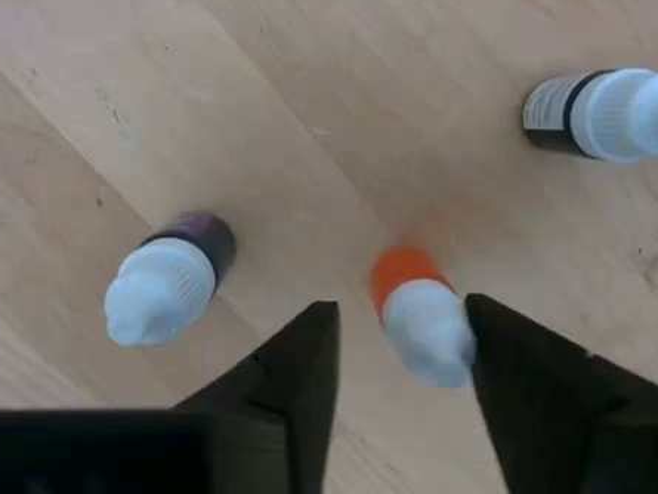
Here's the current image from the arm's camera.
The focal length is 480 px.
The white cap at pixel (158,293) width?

Roughly 23 mm

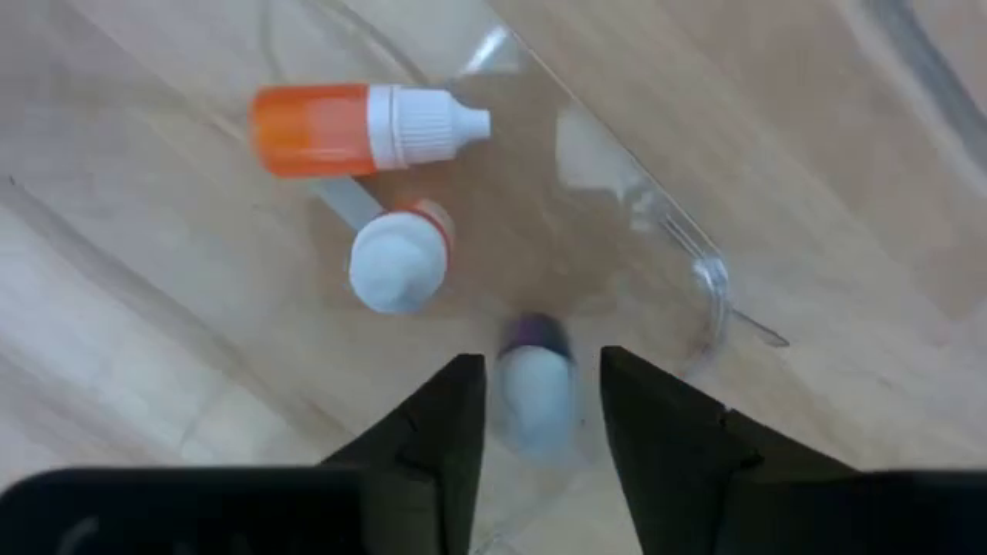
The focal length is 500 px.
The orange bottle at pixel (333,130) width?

Roughly 17 mm

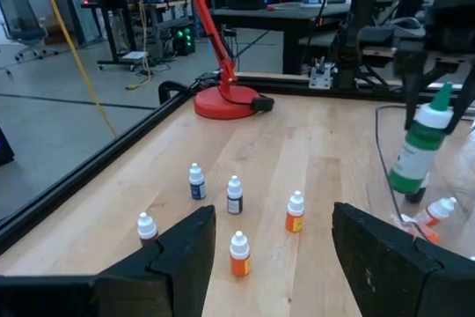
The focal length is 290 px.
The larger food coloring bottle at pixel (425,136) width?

Roughly 32 mm

